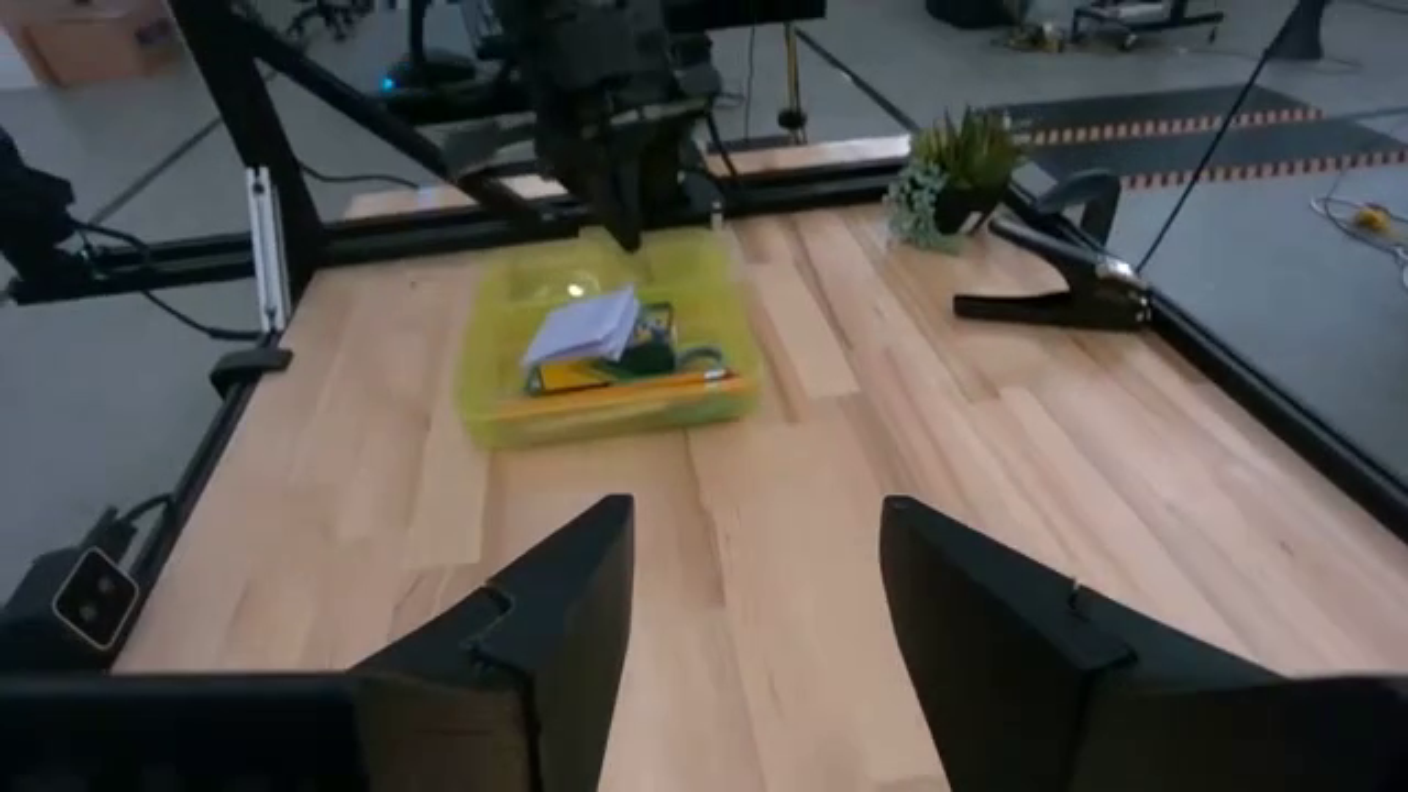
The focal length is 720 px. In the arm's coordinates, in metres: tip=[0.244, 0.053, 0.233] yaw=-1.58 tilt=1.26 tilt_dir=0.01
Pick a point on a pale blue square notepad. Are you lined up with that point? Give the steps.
Pale blue square notepad: at (581, 331)
Going straight down, the gripper lands: below the image
Error right in the image ≈ -0.108 m
Error up in the image ≈ 0.362 m
Image right, in the arm's axes = (cos(yaw), sin(yaw)) = (cos(-1.58), sin(-1.58)) = (-0.009, -1.000)
Image up, in the arm's axes = (-sin(yaw), cos(yaw)) = (1.000, -0.009)
Move = error right * image right + error up * image up = -0.108 * (-0.009, -1.000) + 0.362 * (1.000, -0.009) = (0.363, 0.105) m
Target = tip + move = (0.244, 0.053) + (0.363, 0.105) = (0.607, 0.158) m
Length of the move = sqrt(0.363^2 + 0.105^2) = 0.378 m
Lined up (within 0.02 m)? 0.378 >= 0.02, so no
